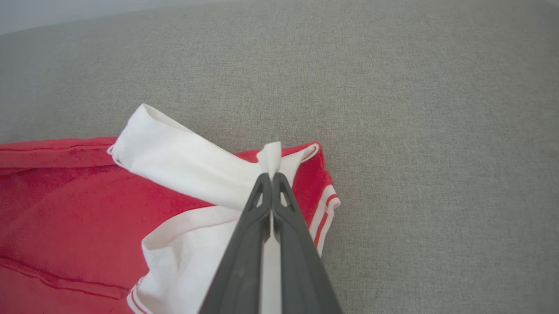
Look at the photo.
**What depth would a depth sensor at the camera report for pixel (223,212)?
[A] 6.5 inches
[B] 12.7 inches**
[A] 6.5 inches

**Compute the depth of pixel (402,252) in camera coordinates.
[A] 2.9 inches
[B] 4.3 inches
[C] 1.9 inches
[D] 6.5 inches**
[D] 6.5 inches

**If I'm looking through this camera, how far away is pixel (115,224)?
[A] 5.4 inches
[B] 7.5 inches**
[B] 7.5 inches

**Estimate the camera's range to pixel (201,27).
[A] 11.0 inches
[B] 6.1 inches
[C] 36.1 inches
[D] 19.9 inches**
[A] 11.0 inches

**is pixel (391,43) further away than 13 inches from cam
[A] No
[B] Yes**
[A] No

